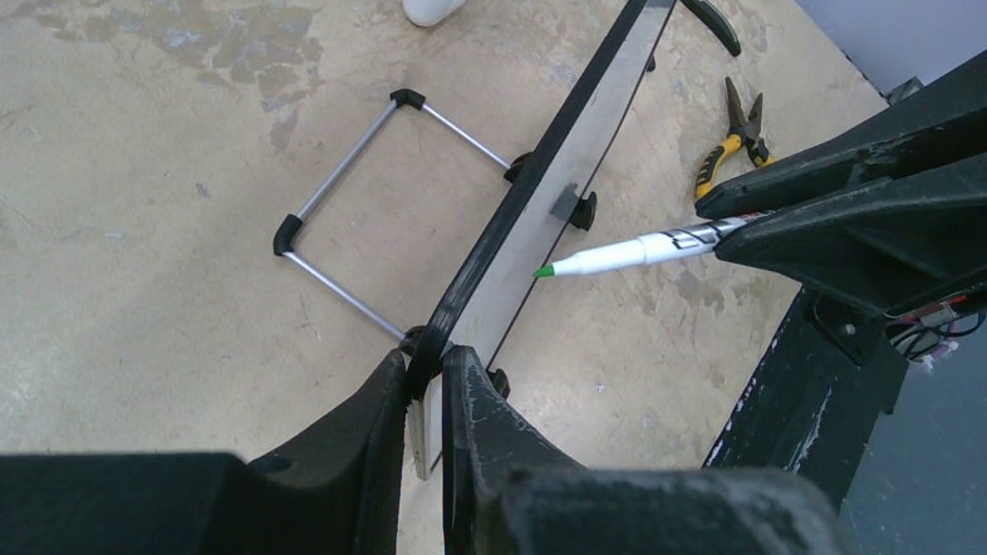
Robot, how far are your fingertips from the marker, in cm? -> 8.8 cm
